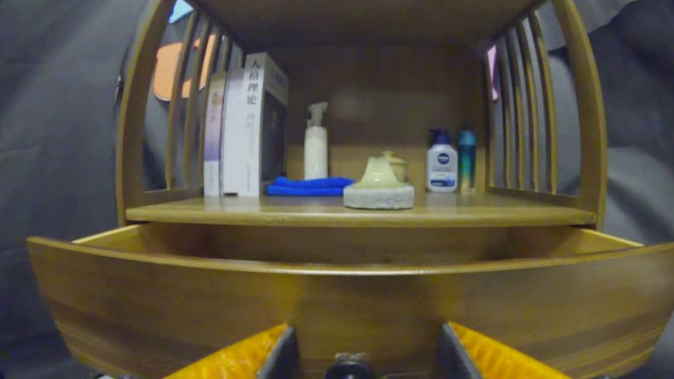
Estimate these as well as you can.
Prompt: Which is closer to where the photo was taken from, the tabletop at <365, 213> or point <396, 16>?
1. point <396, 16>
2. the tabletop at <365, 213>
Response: 2. the tabletop at <365, 213>

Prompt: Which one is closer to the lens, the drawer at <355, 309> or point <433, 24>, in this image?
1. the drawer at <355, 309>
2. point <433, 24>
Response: 1. the drawer at <355, 309>

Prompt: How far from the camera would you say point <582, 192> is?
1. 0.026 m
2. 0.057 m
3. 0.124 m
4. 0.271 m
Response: 4. 0.271 m

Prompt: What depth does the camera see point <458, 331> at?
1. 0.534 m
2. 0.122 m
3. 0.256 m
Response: 2. 0.122 m

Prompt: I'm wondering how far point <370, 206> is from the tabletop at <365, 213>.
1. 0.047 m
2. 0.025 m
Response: 2. 0.025 m

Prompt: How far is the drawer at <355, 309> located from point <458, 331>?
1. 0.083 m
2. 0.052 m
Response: 2. 0.052 m

